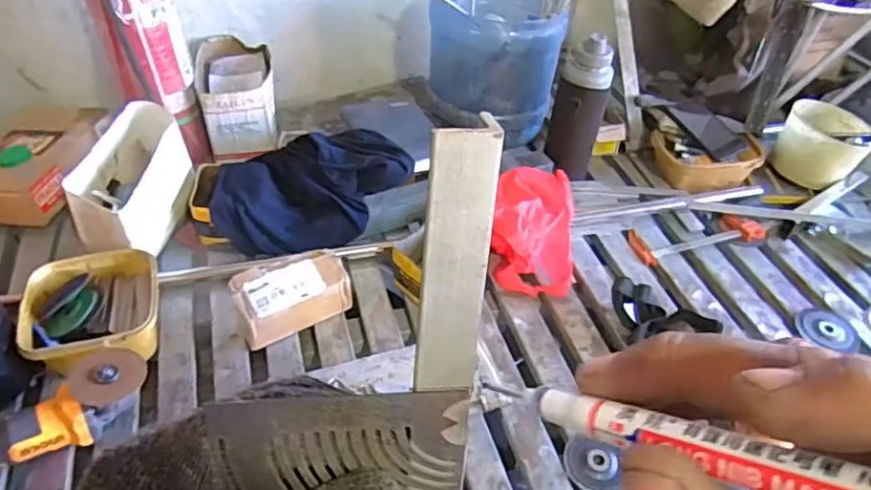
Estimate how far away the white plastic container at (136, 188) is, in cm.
101.3
